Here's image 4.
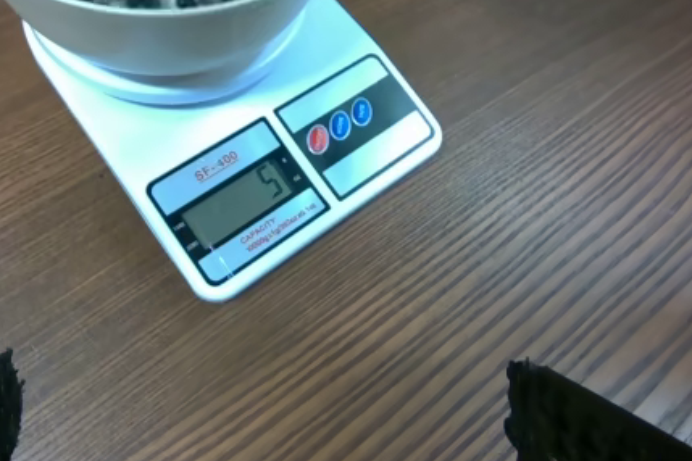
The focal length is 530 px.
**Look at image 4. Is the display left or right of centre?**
left

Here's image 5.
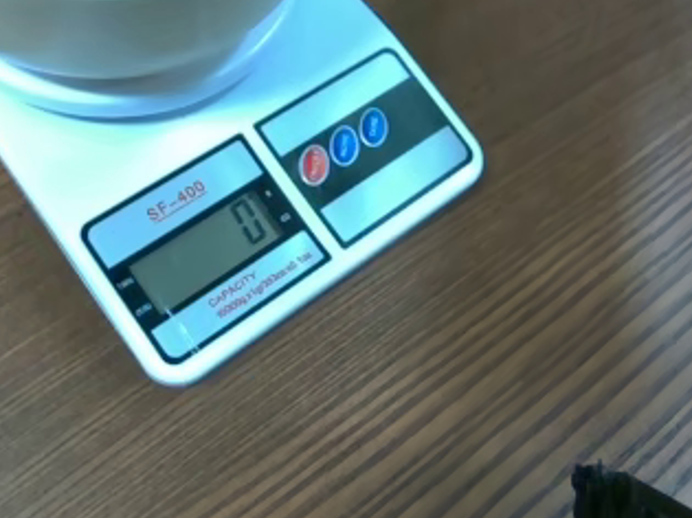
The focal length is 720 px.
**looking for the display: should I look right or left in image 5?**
left

